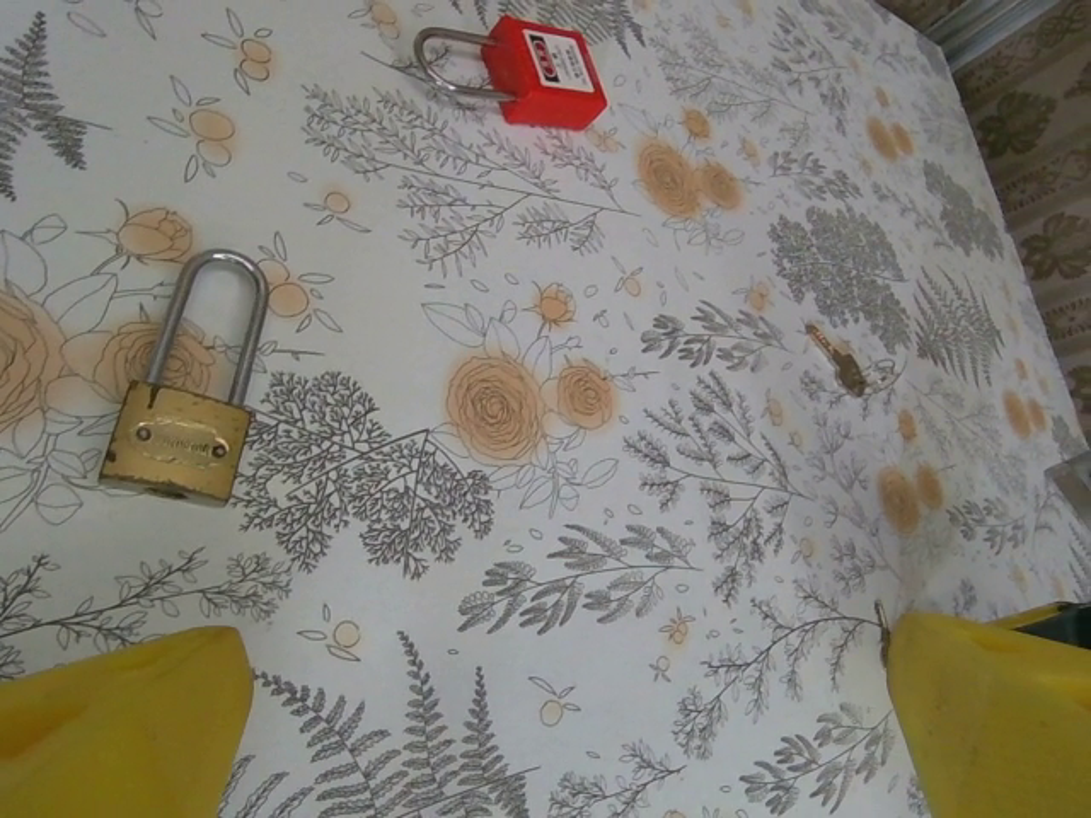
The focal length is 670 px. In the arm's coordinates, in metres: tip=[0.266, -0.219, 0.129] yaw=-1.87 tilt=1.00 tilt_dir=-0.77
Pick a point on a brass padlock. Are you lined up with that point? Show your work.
Brass padlock: at (179, 416)
Going straight down, the gripper lands at: (319, 670)
Error right in the image ≈ -0.048 m
Error up in the image ≈ 0.060 m
Image right, in the arm's axes = (cos(yaw), sin(yaw)) = (cos(-1.87), sin(-1.87)) = (-0.295, -0.956)
Image up, in the arm's axes = (-sin(yaw), cos(yaw)) = (0.956, -0.295)
Move = error right × image right + error up × image up = -0.048 × (-0.295, -0.956) + 0.060 × (0.956, -0.295) = (0.072, 0.028) m
New position = tip + move = (0.266, -0.219) + (0.072, 0.028) = (0.338, -0.191) m
Distance to move = √(0.072² + 0.028²) = 0.077 m
Lined up (within 0.02 m)? 0.077 ≥ 0.02, so no
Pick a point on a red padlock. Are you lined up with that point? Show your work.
Red padlock: at (544, 72)
Going straight down, the gripper lands at: (319, 670)
Error right in the image ≈ 0.055 m
Error up in the image ≈ 0.233 m
Image right, in the arm's axes = (cos(yaw), sin(yaw)) = (cos(-1.87), sin(-1.87)) = (-0.295, -0.956)
Image up, in the arm's axes = (-sin(yaw), cos(yaw)) = (0.956, -0.295)
Move = error right × image right + error up × image up = 0.055 × (-0.295, -0.956) + 0.233 × (0.956, -0.295) = (0.207, -0.121) m
New position = tip + move = (0.266, -0.219) + (0.207, -0.121) = (0.473, -0.340) m
Distance to move = √(0.207² + (-0.121)²) = 0.240 m
Lined up (within 0.02 m)? 0.240 ≥ 0.02, so no
